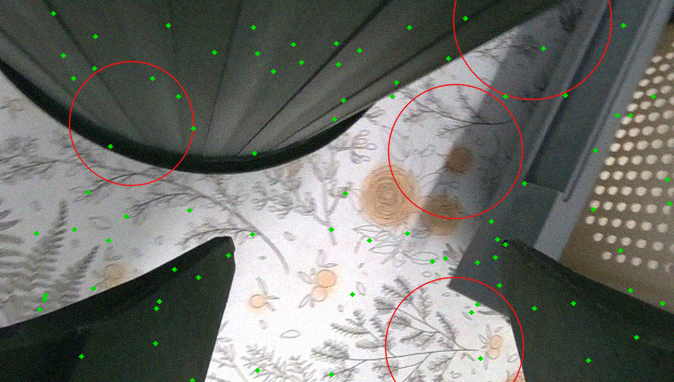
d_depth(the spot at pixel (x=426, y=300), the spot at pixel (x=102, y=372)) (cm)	22.9
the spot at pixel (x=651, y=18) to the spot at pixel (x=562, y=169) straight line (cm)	10.0
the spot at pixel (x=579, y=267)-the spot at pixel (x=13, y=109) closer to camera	spot at pixel (x=13, y=109)
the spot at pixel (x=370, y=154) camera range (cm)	28.9
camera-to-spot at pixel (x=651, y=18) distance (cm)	24.1
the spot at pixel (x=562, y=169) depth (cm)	24.2
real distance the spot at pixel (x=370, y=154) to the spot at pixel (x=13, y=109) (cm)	18.6
